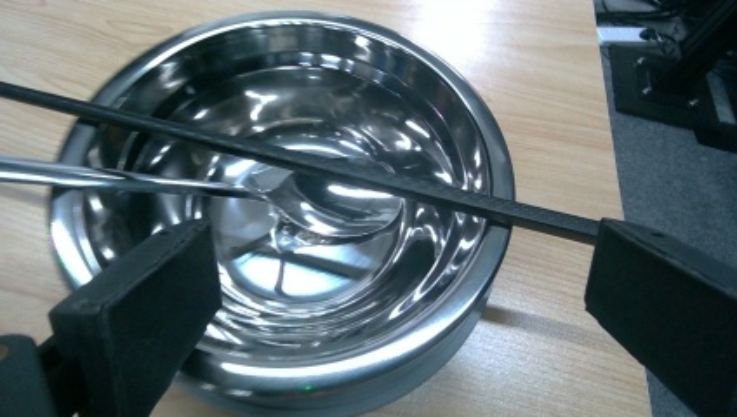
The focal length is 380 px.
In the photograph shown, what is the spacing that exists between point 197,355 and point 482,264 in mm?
75

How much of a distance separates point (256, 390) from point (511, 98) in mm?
192

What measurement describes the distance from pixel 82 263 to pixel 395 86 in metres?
0.12

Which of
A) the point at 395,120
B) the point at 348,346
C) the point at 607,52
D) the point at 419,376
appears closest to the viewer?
the point at 348,346

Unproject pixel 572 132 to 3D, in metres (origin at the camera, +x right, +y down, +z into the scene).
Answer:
(0.110, -0.040, 0.202)

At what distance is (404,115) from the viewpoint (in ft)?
0.51

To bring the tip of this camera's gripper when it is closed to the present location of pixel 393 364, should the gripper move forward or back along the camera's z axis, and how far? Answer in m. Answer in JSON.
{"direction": "back", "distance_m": 0.019}

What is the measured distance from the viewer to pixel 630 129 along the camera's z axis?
1115 millimetres

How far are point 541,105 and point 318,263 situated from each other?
15.4 centimetres

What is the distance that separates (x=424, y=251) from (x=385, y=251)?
0.02 m

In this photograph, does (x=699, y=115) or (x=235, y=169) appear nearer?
(x=235, y=169)

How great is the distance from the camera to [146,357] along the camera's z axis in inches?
2.43

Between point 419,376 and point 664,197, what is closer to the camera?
point 419,376

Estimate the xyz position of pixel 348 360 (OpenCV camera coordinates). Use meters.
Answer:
(-0.005, 0.037, 0.092)

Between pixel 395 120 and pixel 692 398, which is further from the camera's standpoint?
pixel 395 120

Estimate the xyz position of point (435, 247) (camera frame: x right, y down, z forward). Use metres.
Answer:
(0.023, 0.014, 0.129)

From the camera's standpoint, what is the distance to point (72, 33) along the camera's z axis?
0.667 feet

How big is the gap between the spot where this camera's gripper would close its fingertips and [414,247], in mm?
29

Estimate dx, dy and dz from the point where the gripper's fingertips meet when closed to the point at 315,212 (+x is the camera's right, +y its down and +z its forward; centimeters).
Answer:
(-2.9, -0.5, 3.4)

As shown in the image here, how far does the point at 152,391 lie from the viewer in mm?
63

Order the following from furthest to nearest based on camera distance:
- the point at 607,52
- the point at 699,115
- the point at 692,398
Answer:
the point at 607,52 > the point at 699,115 > the point at 692,398

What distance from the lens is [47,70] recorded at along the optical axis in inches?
7.43

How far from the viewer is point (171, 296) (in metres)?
0.07

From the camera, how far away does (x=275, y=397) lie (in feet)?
0.29

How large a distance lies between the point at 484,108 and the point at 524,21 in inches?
6.07

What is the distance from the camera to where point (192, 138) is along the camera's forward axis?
100mm

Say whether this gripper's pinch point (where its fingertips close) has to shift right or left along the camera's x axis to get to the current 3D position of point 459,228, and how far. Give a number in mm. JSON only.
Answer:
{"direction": "right", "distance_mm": 21}
